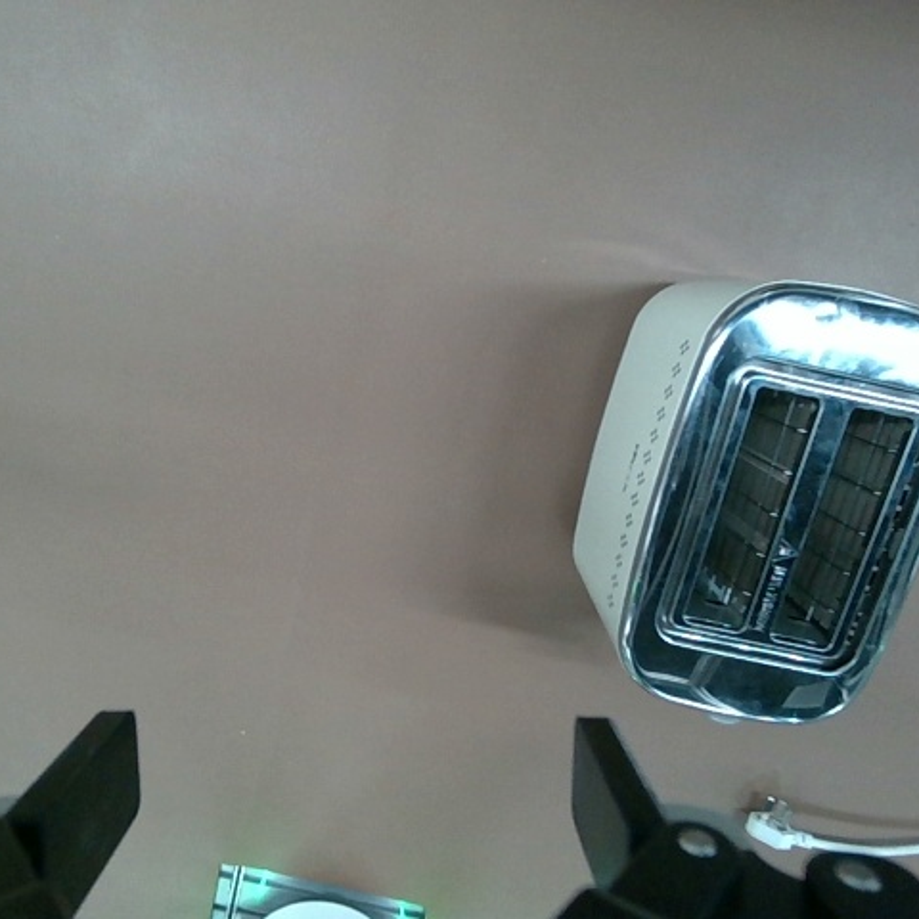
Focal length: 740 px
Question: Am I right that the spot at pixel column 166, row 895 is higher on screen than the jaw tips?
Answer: no

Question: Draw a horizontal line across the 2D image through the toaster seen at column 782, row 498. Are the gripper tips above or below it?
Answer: below

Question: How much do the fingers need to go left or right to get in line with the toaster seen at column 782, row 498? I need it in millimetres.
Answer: right by 218

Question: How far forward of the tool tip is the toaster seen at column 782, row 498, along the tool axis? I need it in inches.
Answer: 9.6

